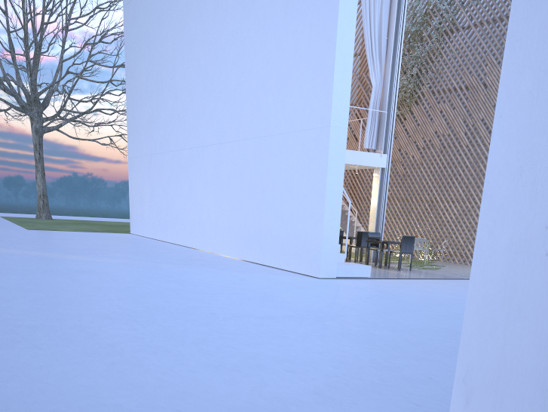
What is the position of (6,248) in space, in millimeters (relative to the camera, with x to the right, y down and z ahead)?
(-3223, 517, 7915)

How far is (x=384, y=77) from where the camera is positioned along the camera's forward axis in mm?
9072

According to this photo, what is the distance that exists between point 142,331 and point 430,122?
8362 millimetres

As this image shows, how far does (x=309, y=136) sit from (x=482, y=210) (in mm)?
5060

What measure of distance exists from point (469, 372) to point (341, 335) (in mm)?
1710

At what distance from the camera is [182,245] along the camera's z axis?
10.5 metres

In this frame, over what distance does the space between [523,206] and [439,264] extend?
807 cm

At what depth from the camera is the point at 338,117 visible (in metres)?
6.47

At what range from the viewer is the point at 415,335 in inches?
139

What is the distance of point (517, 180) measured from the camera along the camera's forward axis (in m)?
1.67

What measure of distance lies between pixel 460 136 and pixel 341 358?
7.94 metres

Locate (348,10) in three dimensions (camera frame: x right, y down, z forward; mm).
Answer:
(673, -1606, 6485)

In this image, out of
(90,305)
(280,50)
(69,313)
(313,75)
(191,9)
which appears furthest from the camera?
(191,9)

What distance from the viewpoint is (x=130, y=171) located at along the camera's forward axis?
13.1 m

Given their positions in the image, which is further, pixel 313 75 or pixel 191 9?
pixel 191 9

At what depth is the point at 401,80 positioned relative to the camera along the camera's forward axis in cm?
1141

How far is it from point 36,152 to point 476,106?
12335mm

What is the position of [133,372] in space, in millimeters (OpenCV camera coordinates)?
(-557, 619, 2392)

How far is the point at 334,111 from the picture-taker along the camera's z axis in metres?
6.45

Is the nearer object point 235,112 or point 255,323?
point 255,323

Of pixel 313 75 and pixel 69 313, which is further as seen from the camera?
pixel 313 75

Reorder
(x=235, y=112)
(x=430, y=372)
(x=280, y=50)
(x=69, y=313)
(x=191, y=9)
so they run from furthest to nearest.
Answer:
(x=191, y=9) > (x=235, y=112) > (x=280, y=50) > (x=69, y=313) > (x=430, y=372)

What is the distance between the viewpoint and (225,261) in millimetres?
7900
